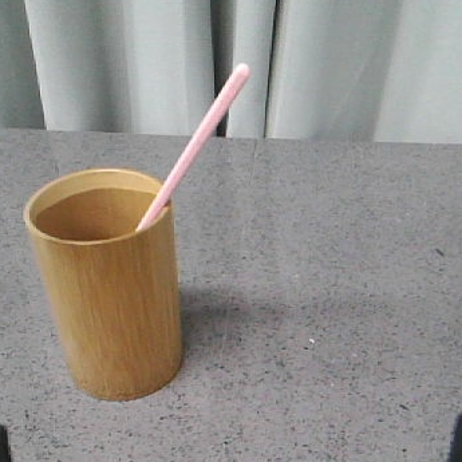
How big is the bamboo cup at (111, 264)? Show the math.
True span ≈ 14.6 cm
Edges: (84, 170), (149, 392)
Span in the image = √((149 − 84)² + (392 − 170)²) = 231 px
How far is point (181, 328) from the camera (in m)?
0.480
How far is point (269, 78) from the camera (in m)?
0.671
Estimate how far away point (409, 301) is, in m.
0.501
